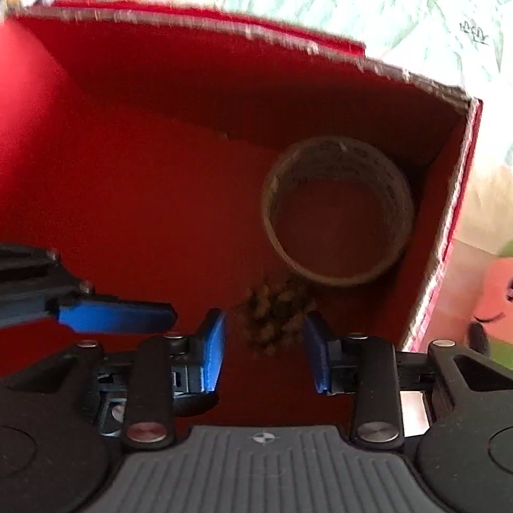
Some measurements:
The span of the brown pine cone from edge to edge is 0.05m.
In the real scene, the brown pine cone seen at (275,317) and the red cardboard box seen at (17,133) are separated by 0.24m, point to point.
